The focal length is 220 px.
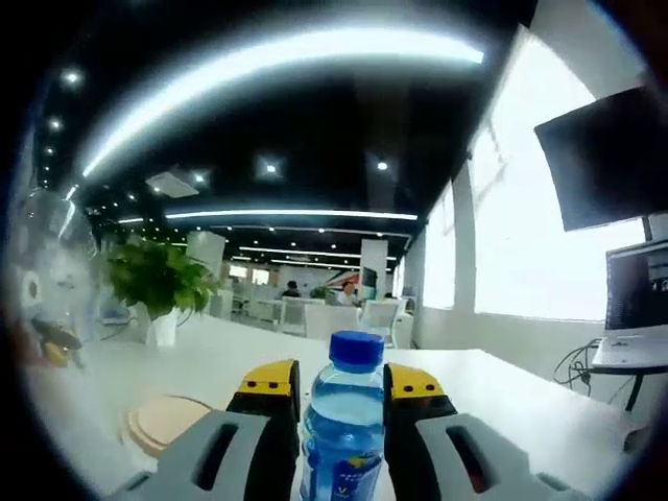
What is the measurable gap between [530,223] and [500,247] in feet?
1.46

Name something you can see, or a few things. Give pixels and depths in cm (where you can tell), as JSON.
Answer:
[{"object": "Mizone bottle", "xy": [344, 428], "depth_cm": 11.3}, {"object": "white tabletop", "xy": [522, 407]}]

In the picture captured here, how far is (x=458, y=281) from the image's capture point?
7.760 feet

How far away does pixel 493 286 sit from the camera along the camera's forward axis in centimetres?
157.0

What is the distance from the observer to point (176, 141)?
216.9 cm

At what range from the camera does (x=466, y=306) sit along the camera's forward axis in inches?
80.62

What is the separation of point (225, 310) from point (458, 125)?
526.7 cm

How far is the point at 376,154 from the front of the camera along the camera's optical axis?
2716mm

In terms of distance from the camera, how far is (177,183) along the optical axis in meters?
2.82

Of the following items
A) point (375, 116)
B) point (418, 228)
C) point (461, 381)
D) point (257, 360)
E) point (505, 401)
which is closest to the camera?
point (505, 401)

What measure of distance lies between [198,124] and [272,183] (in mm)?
1606

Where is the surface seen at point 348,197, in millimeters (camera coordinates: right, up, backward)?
(93, 1038, -3757)

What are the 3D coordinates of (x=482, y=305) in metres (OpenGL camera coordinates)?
(1.280, -0.439, -1.701)

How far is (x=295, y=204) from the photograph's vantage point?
4004mm

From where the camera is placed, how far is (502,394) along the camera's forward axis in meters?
0.37

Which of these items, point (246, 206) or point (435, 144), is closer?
point (435, 144)

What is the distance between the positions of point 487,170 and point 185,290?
7.933ft

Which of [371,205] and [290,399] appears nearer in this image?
[290,399]
